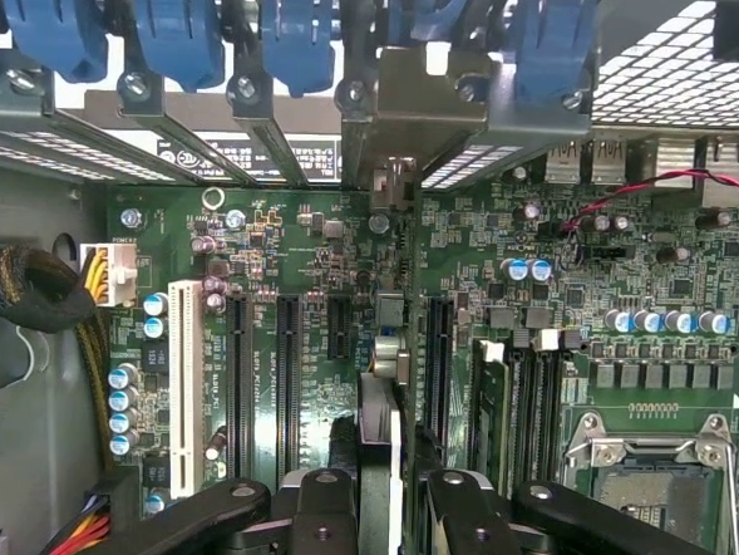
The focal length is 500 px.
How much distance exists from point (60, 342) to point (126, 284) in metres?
0.03

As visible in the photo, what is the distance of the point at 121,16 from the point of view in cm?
8.4

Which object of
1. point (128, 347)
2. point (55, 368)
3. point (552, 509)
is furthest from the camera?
point (128, 347)

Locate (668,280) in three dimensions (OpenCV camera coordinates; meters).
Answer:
(0.126, 0.001, 0.210)

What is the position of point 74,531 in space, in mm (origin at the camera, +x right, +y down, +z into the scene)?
(-103, 89, 167)

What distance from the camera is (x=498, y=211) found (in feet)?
0.67

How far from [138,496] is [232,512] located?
5.35 inches

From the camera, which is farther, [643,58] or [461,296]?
[461,296]

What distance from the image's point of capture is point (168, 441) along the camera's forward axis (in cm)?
20.1

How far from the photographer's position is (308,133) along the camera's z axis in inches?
4.27

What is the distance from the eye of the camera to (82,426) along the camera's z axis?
0.619 feet

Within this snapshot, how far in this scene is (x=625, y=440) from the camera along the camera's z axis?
0.21 metres

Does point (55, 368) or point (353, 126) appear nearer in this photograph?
point (353, 126)

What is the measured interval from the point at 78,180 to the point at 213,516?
0.14 m

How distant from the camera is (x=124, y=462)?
19.8cm

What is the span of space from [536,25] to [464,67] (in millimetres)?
16

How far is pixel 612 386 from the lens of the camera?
20.9 centimetres

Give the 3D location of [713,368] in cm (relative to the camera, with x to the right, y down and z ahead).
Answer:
(14.6, 3.9, 21.1)

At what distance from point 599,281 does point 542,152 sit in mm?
114

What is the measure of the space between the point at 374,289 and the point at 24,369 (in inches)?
4.97

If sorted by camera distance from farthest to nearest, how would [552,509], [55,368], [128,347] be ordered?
1. [128,347]
2. [55,368]
3. [552,509]

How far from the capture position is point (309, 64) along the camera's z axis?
82mm

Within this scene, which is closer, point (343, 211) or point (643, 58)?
point (643, 58)
